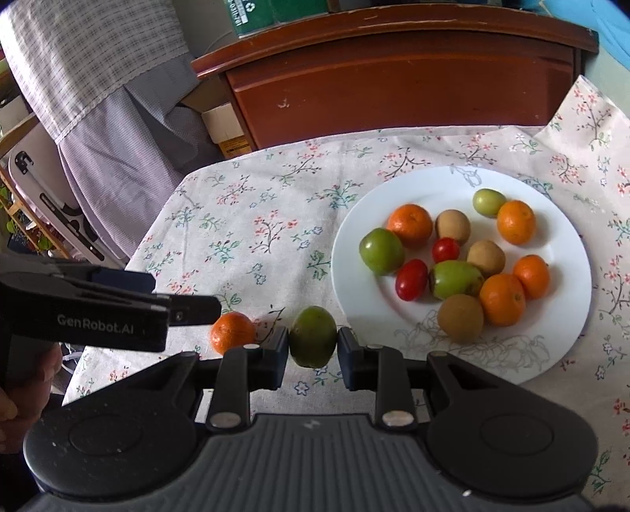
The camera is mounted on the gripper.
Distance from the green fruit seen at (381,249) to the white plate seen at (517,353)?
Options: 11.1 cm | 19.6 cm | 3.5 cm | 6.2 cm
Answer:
11.1 cm
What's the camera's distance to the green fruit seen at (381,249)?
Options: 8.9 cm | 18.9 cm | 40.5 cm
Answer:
18.9 cm
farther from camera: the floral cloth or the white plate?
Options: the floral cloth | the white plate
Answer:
the floral cloth
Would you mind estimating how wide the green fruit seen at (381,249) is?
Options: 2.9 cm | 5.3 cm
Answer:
2.9 cm
